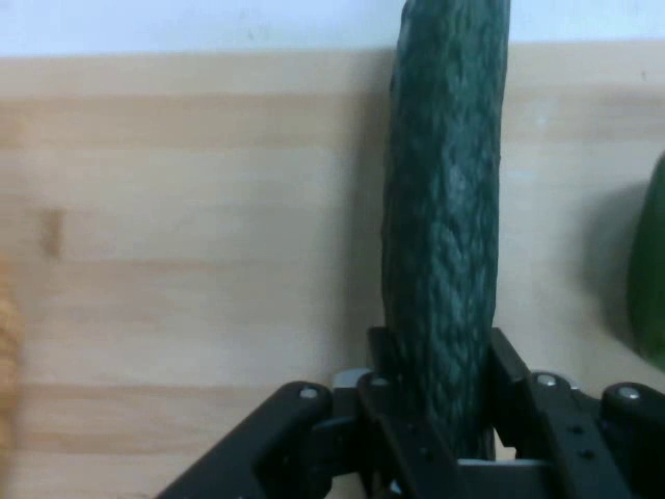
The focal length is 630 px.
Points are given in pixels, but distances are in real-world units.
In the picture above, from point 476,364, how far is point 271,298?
119mm

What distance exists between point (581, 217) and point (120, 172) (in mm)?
195

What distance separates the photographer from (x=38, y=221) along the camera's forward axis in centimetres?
27.2

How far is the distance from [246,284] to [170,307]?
0.107 feet

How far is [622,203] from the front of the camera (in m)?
0.257

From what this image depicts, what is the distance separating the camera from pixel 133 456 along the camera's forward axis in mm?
248

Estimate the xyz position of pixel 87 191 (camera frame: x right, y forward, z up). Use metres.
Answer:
(-0.106, 0.273, 0.025)

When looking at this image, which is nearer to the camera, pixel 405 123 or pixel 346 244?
pixel 405 123

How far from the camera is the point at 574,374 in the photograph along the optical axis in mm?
243

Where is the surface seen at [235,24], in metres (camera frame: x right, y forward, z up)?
(-0.044, 0.287, 0.102)

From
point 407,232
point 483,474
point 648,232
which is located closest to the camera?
point 483,474

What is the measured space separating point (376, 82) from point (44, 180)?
0.495 feet

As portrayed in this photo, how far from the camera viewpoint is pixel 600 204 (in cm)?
25.8

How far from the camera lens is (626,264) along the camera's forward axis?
0.252 meters

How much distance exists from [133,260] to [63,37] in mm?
112

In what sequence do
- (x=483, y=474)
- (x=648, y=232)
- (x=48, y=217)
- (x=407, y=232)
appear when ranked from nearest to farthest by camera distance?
(x=483, y=474) < (x=407, y=232) < (x=648, y=232) < (x=48, y=217)

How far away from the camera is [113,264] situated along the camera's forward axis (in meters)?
0.266

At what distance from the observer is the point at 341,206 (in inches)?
10.44

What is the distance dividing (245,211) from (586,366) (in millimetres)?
150

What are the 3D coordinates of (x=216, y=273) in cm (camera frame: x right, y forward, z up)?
(-4.9, 26.2, -1.1)

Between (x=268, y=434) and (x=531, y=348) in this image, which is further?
(x=531, y=348)

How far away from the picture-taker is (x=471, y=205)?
164 millimetres

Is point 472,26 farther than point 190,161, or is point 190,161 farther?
point 190,161
